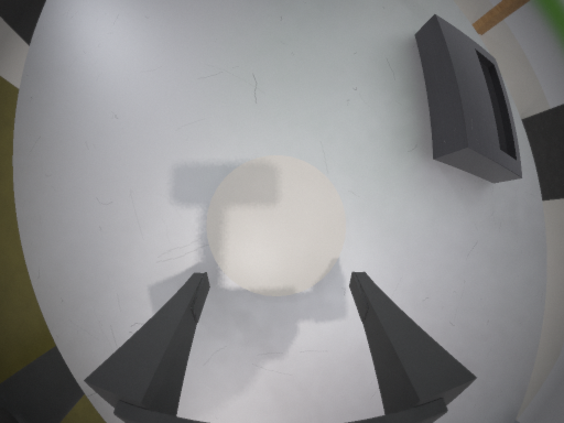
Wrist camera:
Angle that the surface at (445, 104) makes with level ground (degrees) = 90
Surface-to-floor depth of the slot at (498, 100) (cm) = 1
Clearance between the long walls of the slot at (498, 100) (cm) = 4
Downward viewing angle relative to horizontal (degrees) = 80
